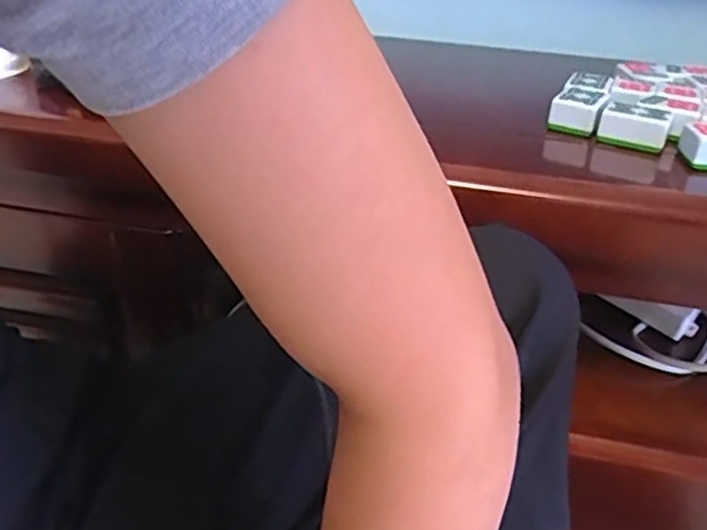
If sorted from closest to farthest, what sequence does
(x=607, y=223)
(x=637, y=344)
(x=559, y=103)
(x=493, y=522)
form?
1. (x=493, y=522)
2. (x=607, y=223)
3. (x=559, y=103)
4. (x=637, y=344)

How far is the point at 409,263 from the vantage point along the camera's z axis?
0.628 feet

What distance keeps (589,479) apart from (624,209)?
0.833ft

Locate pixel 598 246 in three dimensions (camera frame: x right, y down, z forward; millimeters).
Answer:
(176, -13, 480)

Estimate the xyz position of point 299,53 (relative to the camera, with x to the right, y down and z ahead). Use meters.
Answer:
(-0.013, -0.050, 0.161)

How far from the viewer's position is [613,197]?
0.446 m

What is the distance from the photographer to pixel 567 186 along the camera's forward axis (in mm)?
446

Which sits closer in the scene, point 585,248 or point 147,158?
point 147,158

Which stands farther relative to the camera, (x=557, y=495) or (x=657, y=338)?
(x=657, y=338)

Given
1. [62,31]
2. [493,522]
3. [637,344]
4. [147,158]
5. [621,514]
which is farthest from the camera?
[637,344]

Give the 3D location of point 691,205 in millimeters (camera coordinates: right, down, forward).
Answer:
(220, -39, 435)

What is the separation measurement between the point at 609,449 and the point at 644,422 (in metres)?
0.047

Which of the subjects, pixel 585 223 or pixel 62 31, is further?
pixel 585 223

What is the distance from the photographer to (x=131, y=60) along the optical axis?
155mm

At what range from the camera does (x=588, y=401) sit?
23.08 inches

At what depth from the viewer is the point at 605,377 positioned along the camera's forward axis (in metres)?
0.617

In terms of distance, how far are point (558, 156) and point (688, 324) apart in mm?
269

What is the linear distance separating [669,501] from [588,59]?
1.435 ft

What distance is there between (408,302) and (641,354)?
20.23 inches

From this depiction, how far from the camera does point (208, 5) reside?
0.148 meters

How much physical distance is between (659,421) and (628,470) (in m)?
0.058

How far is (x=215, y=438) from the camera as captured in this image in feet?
1.401

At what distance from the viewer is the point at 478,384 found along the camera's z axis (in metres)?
0.212
